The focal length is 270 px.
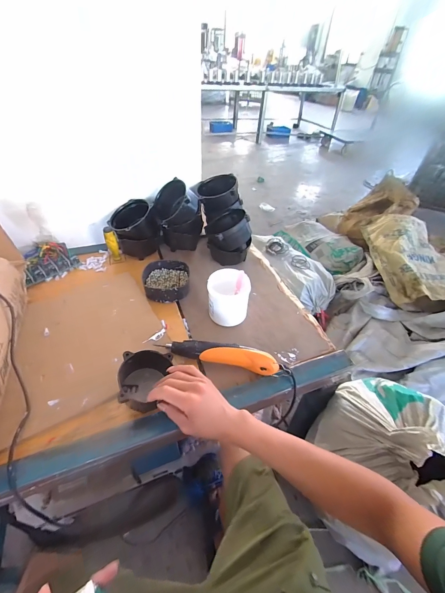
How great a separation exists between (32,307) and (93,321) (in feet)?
0.553

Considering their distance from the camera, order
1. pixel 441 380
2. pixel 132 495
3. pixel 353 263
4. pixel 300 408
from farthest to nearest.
pixel 353 263
pixel 441 380
pixel 132 495
pixel 300 408

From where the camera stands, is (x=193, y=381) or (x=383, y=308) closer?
(x=193, y=381)

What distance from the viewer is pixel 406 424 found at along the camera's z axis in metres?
0.573

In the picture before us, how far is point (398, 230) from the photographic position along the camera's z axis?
1.688 m

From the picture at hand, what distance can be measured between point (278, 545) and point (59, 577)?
1.358ft

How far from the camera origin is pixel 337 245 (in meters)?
2.001

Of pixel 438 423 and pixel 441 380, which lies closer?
pixel 438 423

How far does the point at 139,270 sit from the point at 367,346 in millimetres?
1173

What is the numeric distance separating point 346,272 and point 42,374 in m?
1.992

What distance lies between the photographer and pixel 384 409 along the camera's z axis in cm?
61.8

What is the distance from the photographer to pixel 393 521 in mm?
341

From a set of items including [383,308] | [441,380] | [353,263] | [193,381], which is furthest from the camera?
[353,263]

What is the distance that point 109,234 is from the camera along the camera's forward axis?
756 mm

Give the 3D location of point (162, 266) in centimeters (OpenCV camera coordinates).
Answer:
(-16.7, -8.3, 75.3)

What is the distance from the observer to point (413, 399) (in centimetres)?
59.1

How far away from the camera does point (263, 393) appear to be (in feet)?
1.751

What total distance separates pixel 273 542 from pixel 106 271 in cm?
73.4

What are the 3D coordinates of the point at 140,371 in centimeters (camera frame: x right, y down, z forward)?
(-15.9, 14.5, 52.4)

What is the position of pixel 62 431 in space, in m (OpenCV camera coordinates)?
(-0.274, 0.230, 0.461)

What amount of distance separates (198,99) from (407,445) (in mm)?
928

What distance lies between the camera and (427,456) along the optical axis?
0.485 m

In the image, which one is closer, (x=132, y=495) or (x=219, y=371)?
(x=219, y=371)
